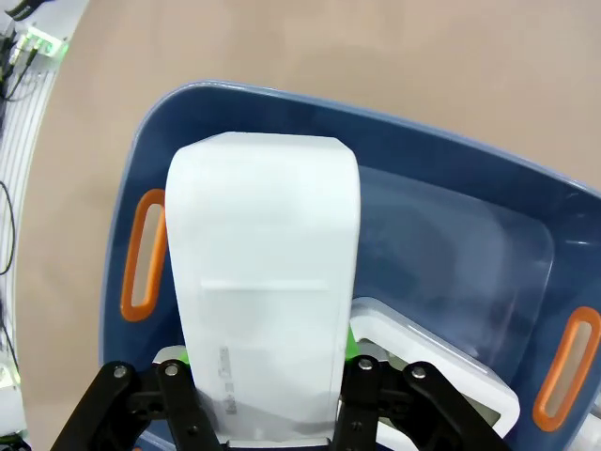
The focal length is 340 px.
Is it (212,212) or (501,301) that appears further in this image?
(501,301)

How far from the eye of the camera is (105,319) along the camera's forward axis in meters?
0.166

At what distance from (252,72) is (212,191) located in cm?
21.0

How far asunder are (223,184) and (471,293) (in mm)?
203

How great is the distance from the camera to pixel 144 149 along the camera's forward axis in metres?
0.164

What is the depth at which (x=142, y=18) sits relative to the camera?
0.268 m

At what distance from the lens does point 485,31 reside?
0.214 metres

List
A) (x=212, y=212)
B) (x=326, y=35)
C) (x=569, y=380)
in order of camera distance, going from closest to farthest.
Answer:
(x=212, y=212), (x=569, y=380), (x=326, y=35)

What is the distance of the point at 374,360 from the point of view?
10.5cm

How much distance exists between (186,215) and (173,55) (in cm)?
25.6

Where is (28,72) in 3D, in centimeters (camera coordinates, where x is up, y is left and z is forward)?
(32.4, 55.4, 47.2)

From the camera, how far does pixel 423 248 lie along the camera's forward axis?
22.1 cm

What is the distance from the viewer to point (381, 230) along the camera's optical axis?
0.226m

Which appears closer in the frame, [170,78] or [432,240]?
[432,240]

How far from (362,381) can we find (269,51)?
246 millimetres

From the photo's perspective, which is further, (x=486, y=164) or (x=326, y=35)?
(x=326, y=35)

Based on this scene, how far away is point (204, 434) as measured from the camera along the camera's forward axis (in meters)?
0.072

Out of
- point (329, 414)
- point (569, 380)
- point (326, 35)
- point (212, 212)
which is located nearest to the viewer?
point (212, 212)

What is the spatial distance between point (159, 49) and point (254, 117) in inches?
6.71

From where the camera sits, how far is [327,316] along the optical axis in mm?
87

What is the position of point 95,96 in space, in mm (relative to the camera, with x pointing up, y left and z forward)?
(135, 205, 276)

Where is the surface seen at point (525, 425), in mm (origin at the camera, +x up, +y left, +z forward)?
(-132, -153, 169)

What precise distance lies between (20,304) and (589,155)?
0.599 m
